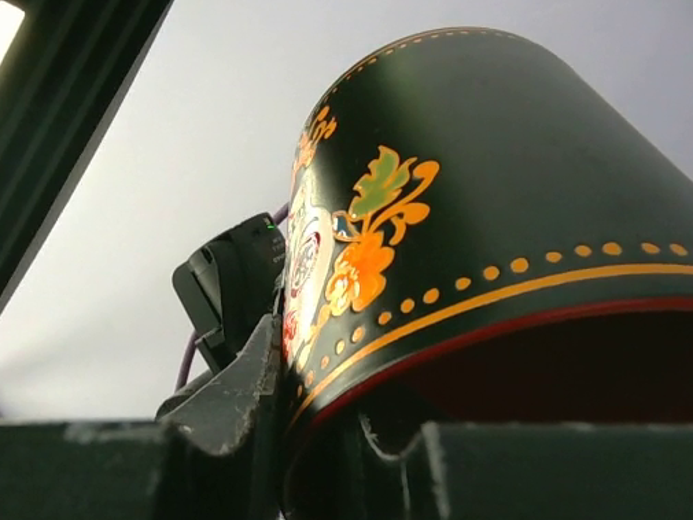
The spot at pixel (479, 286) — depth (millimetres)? approx. 78 millimetres
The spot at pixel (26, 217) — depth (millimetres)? approx. 2647 millimetres
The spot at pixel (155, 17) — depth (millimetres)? approx. 2595 millimetres
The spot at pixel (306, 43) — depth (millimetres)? approx. 671 millimetres
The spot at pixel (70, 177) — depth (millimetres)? approx. 2721 millimetres
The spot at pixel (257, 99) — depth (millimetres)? approx. 693 millimetres
